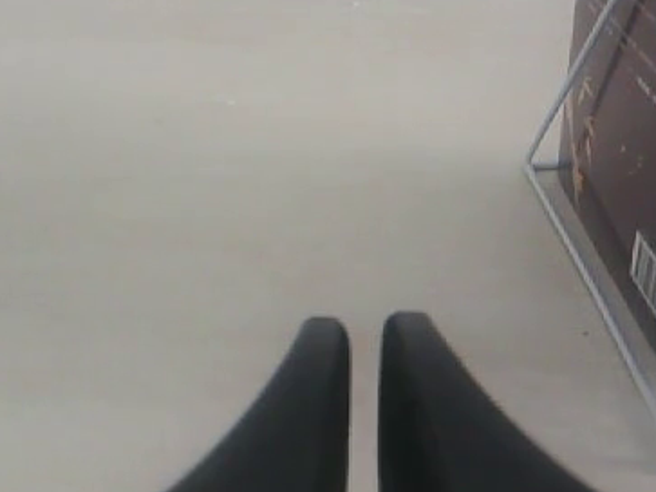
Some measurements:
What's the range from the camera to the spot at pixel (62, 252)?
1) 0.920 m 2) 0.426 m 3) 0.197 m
2
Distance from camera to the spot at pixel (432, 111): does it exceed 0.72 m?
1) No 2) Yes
1
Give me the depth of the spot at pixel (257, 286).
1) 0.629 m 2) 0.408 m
2
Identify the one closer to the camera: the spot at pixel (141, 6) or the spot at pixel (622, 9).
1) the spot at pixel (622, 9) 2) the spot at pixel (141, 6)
1
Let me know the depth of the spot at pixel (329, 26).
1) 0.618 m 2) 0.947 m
1
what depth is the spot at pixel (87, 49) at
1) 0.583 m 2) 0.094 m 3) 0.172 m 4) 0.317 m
1
